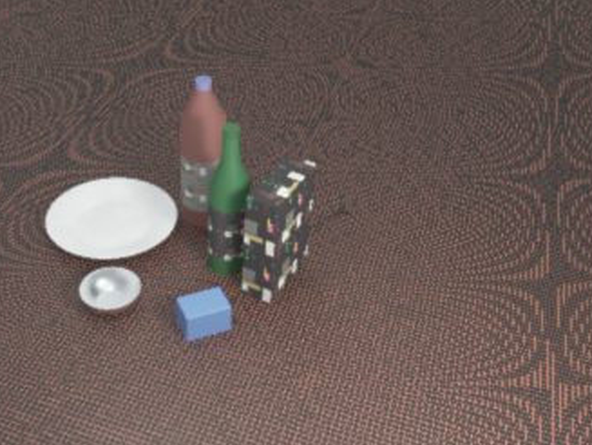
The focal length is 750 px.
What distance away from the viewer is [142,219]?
150.2 cm

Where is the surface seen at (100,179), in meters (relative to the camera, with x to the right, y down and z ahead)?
(-0.417, -0.090, 1.564)

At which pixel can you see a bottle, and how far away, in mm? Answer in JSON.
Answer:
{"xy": [200, 149], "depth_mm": 1389}

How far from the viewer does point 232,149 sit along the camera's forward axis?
125.1cm

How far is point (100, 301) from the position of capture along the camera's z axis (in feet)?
4.31

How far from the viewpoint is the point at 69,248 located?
4.554 ft

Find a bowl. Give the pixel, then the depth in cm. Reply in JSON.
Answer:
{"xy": [109, 290], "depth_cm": 133.6}

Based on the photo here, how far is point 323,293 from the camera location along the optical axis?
4.532 feet

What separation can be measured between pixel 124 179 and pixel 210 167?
0.838 feet

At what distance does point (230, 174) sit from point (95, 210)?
0.39 metres

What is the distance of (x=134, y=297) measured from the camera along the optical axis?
4.205 ft

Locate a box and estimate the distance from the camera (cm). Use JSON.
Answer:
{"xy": [277, 228], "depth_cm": 125.4}

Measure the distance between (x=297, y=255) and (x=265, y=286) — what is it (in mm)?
108

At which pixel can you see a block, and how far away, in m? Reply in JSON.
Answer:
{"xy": [203, 313], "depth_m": 1.242}

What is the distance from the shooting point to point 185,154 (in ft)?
4.63

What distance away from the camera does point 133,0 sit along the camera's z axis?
2405 mm

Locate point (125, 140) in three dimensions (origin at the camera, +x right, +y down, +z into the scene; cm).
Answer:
(-40.3, -19.5, 173.8)

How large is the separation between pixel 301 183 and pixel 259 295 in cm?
22.0
